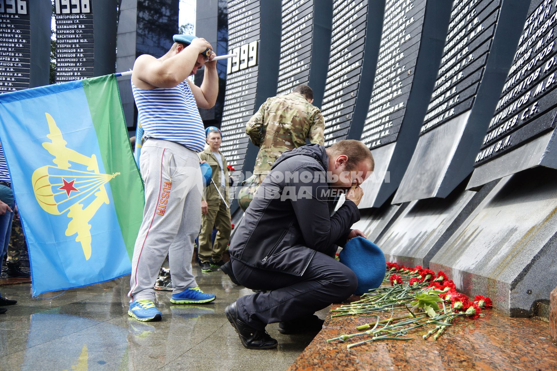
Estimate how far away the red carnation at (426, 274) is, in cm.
282.4
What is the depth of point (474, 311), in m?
1.990
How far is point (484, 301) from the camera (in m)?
2.133
